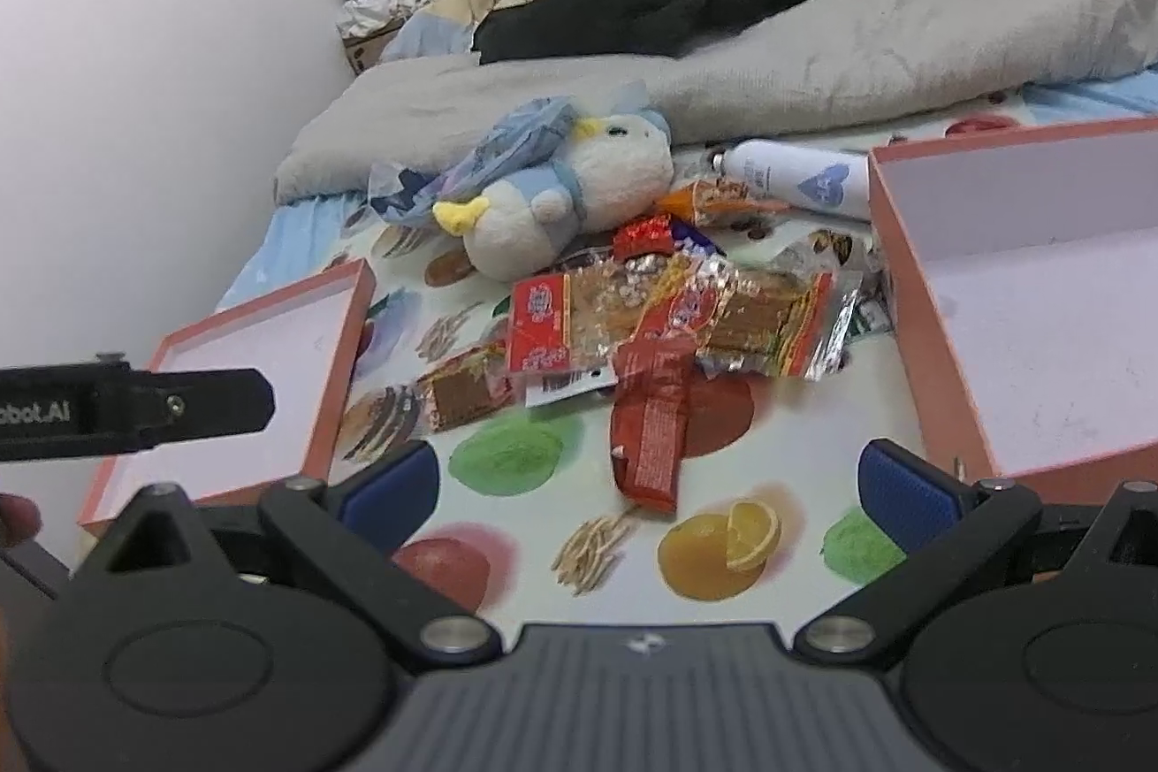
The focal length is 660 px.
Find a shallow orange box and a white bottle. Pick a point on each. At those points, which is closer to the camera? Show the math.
Shallow orange box: at (1113, 302), depth ≈ 42.9 cm
White bottle: at (808, 179), depth ≈ 58.4 cm
Depths: 42.9 < 58.4
Closer to the camera: shallow orange box
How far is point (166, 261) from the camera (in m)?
1.108
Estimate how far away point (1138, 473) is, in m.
0.227
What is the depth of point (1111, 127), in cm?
42.8
